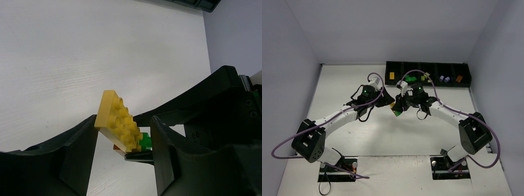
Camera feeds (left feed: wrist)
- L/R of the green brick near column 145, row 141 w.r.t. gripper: right
